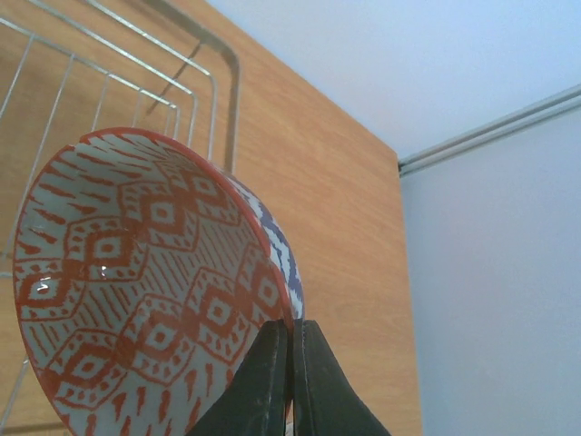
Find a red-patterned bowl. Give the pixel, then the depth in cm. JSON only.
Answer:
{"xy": [137, 291], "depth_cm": 15.9}

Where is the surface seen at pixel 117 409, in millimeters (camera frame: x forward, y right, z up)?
(140, -67, -77)

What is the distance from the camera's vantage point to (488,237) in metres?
0.619

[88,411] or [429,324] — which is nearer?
[88,411]

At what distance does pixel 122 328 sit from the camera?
0.507ft

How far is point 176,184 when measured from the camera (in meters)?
0.140

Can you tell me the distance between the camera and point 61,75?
0.316m

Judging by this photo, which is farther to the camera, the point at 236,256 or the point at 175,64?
the point at 175,64

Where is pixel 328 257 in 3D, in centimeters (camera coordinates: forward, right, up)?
(50.3, 5.7, -5.9)

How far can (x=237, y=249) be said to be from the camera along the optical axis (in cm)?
14.1

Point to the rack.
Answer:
(229,86)

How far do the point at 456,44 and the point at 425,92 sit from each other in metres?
0.097

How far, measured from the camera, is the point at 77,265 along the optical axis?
146mm

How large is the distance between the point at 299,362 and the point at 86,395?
0.113 metres

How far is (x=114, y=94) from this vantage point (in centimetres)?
34.8

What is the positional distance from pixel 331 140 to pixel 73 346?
511 mm

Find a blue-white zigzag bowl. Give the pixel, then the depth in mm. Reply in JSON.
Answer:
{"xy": [280, 250], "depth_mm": 93}

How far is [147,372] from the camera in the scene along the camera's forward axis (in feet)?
0.491

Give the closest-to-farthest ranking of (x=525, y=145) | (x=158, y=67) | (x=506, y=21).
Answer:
1. (x=158, y=67)
2. (x=506, y=21)
3. (x=525, y=145)

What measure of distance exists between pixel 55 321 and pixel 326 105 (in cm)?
55.0
